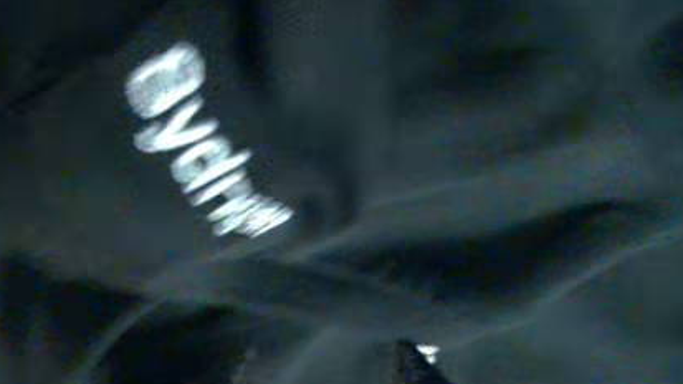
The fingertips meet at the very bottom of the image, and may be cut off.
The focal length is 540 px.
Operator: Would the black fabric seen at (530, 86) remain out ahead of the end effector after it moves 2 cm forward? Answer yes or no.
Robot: Yes
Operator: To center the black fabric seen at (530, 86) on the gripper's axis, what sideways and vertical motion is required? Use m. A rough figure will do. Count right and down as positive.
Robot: (0.05, -0.04)
